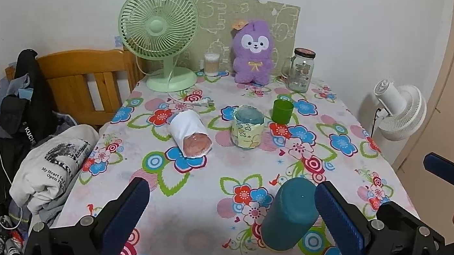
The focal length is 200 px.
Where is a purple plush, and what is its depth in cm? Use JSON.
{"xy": [253, 43], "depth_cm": 60.6}
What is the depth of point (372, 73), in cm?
75.2
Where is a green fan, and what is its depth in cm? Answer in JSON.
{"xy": [159, 17], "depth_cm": 41.6}
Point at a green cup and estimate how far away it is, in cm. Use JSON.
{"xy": [283, 107], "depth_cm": 49.8}
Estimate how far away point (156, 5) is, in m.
0.404
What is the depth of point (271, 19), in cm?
63.0
